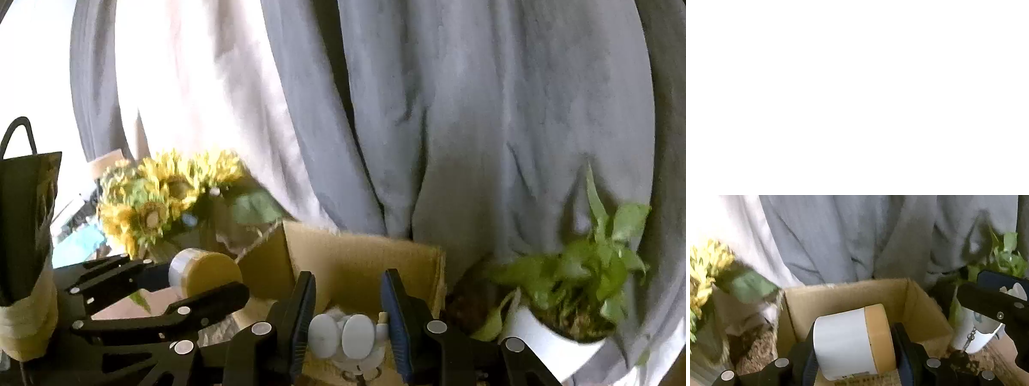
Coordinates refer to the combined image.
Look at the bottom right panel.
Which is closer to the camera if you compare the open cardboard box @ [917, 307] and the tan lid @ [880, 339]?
The tan lid sits closer.

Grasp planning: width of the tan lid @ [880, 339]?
Around 1.0 cm, I'd say.

